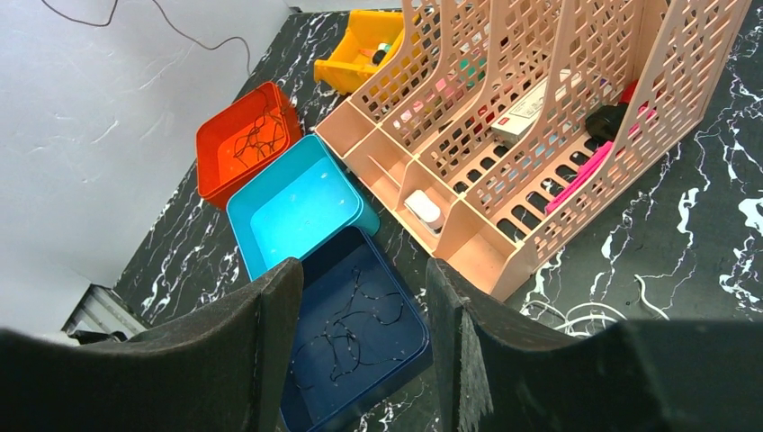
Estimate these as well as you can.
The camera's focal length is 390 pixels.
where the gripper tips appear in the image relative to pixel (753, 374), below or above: above
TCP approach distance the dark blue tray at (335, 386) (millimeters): 64
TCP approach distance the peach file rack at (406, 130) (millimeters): 356
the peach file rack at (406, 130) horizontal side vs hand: right
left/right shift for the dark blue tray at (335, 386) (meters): 0.05 to the left
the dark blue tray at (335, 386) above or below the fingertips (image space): below
